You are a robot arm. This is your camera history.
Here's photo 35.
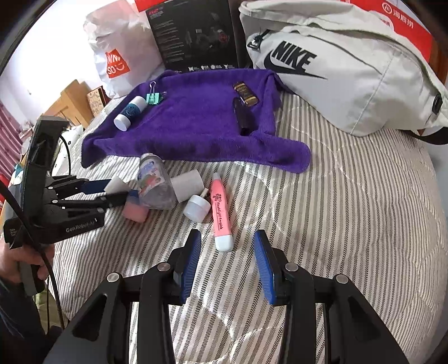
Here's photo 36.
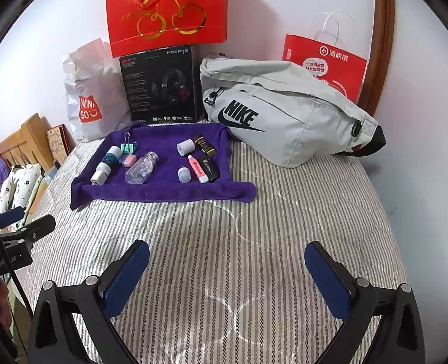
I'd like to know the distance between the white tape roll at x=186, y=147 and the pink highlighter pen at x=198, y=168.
That's roughly 6.9 cm.

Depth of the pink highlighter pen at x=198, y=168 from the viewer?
That's 35.8 cm.

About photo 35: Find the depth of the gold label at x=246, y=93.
The camera is 26.1 cm from the gold label at x=246, y=93.

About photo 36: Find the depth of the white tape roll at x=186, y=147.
Roughly 39.1 cm.

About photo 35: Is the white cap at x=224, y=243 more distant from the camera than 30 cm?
Nope

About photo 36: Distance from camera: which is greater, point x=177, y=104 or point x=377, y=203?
Point x=177, y=104 is the more distant one.

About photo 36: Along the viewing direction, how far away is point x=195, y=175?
That's 36.4 cm.

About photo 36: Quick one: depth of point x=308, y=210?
The depth is 30.9 cm.

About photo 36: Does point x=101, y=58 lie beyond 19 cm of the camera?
Yep

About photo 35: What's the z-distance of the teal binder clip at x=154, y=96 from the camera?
I'd estimate 30.8 cm.

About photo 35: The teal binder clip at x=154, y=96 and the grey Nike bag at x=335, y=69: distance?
~34.3 cm

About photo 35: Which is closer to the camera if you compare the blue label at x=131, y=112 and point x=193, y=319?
Point x=193, y=319 sits closer.

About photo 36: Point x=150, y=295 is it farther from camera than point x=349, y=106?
Nope

